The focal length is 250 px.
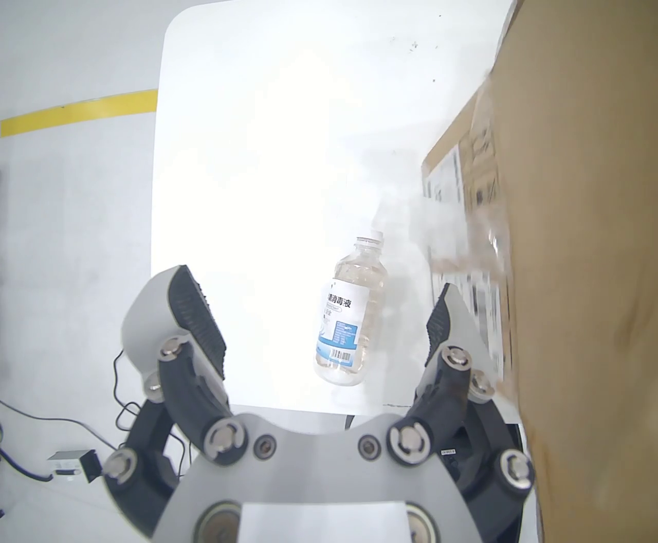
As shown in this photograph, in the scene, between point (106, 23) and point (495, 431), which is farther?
point (106, 23)

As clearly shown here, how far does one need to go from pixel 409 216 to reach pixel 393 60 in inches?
8.58

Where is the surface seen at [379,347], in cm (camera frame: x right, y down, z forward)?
(8.0, 9.8, 33.0)

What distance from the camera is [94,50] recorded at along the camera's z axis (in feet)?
3.421

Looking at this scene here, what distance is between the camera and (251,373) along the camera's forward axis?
348 millimetres

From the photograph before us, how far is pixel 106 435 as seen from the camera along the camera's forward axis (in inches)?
40.63

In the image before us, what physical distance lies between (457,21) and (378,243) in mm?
342

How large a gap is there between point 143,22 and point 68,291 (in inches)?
50.83

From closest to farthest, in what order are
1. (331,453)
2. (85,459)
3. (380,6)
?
(331,453)
(380,6)
(85,459)

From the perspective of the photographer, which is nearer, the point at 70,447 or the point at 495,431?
the point at 495,431

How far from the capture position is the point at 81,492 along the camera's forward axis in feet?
3.382

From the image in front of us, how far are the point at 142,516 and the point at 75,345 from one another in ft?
4.805

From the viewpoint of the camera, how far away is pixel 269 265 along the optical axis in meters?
0.345

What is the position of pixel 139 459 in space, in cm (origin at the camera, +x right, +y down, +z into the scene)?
(-4.9, 5.0, 6.2)

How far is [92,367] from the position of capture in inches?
40.55

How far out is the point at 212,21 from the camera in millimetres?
343

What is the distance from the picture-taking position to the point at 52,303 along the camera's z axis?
3.427 ft
